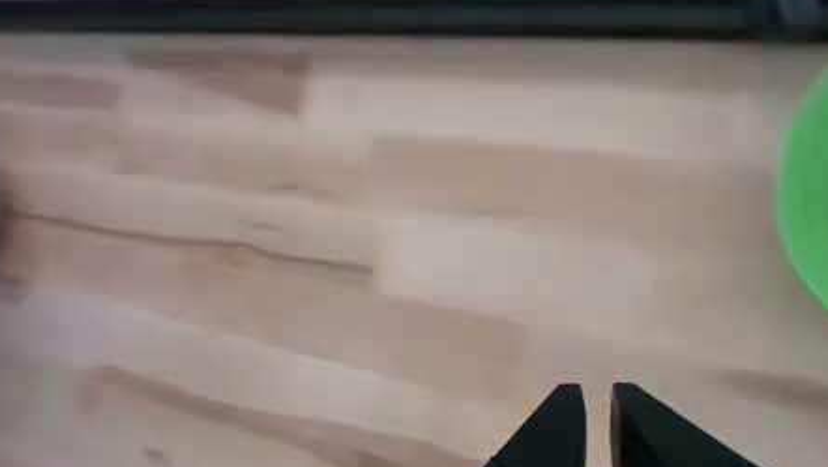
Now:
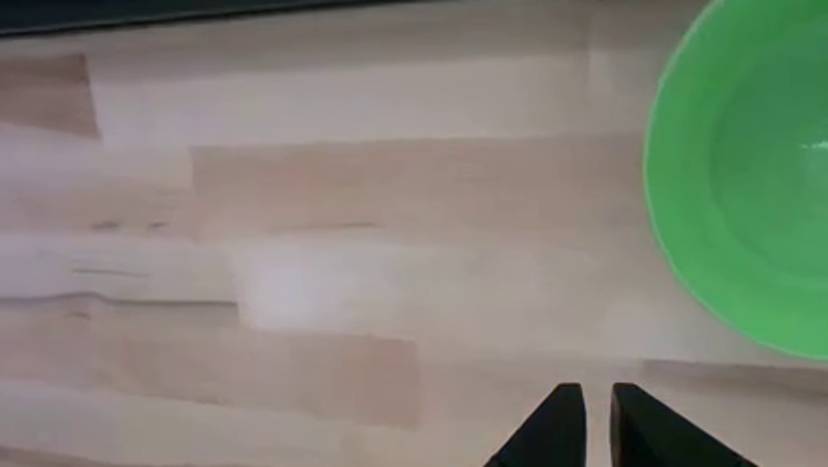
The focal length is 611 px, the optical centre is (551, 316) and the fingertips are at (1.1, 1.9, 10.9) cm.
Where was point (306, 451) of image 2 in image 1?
[394, 414]
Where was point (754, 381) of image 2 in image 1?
out of view
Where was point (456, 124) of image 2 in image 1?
[605, 140]
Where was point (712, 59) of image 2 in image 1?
out of view
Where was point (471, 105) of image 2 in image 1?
[620, 127]
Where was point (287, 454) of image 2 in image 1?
[375, 416]
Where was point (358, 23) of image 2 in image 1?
[541, 51]
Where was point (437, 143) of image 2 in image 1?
[586, 154]
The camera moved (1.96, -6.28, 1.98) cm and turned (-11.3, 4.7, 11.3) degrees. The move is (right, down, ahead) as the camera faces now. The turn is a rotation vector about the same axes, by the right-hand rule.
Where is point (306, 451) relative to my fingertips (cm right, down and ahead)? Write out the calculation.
Match in image 1: (394, 414)
Lens distortion: small
Corrected for the turn = (394, 414) rotated by (11.3, -4.7, -11.3) degrees = (353, 328)
Parallax in y = 328 - 451 = -123 px
Pixels from centre = 328 - 316 = 12 px
Depth = (focal length * move down - pixels from centre * move ahead) / parallax = (611 * (-6.28) - 12 * 1.98) / (-123) = (-3837.08 - 23.76) / (-123) = -3860.84 / (-123) = 31.4 cm
Right of the camera = (x - centre x) * depth / focal length = (306 - 551) * 31.4 / 611 = -12.6 cm
Down from the camera = (y - centre y) * depth / focal length = (451 - 316) * 31.4 / 611 = 6.9 cm
Offset = (right, down, depth) - fingertips = (-12.6, 6.9, 31.4) - (1.1, 1.9, 10.9) = (-13.7, 5.0, 20.5) cm
Between the fingers? no
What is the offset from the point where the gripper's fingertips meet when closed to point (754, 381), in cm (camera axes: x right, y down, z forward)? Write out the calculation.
Match in image 1: out of view, so can't triangulate
Depth ≈ 24.2 cm
Right of the camera = (x - centre x) * depth / focal length = (754 - 551) * 24.2 / 611 = 8.0 cm
Down from the camera = (y - centre y) * depth / focal length = (381 - 316) * 24.2 / 611 = 2.6 cm
Offset = (right, down, depth) - fingertips = (8.0, 2.6, 24.2) - (1.1, 1.9, 10.9) = (6.9, 0.7, 13.3) cm
Between the fingers? no
